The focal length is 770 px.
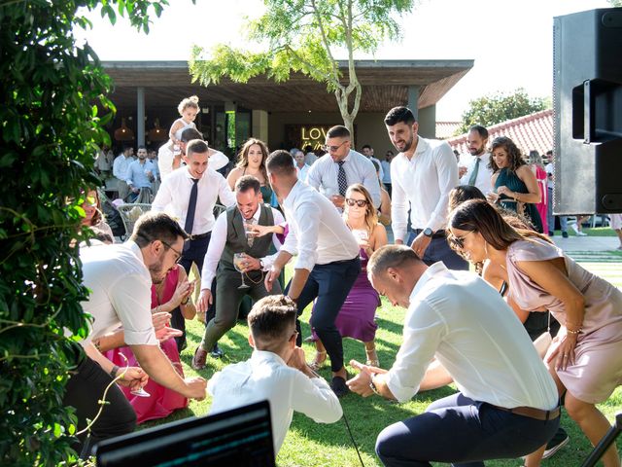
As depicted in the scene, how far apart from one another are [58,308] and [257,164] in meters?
6.89

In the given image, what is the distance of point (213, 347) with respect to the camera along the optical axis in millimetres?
7871

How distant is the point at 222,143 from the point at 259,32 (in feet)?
30.8

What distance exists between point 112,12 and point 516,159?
6583 mm

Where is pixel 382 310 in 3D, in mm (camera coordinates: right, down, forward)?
(940, 1017, 10109)

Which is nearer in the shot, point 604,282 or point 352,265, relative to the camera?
point 604,282

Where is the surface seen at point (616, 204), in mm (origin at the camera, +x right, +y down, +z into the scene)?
(1361, -128, 3420)

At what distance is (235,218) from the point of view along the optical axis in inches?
293

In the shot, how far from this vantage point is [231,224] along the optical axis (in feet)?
24.4

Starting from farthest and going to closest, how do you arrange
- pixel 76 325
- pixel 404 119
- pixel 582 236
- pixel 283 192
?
pixel 582 236, pixel 404 119, pixel 283 192, pixel 76 325

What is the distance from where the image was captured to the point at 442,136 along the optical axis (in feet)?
209

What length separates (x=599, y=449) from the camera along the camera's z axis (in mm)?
3549

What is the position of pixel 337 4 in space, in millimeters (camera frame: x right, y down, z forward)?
(768, -6575, 22062)

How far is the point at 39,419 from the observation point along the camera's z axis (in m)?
2.62

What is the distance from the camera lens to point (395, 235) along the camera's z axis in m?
8.66

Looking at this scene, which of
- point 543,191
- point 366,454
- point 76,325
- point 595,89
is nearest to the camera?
point 76,325

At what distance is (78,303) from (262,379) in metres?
1.21

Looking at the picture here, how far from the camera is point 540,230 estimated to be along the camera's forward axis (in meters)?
9.15

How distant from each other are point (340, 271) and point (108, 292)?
307 cm

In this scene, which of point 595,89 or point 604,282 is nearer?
point 595,89

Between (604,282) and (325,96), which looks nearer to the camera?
(604,282)

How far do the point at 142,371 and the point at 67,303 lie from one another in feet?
5.75

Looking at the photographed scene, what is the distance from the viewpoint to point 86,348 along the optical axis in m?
4.16
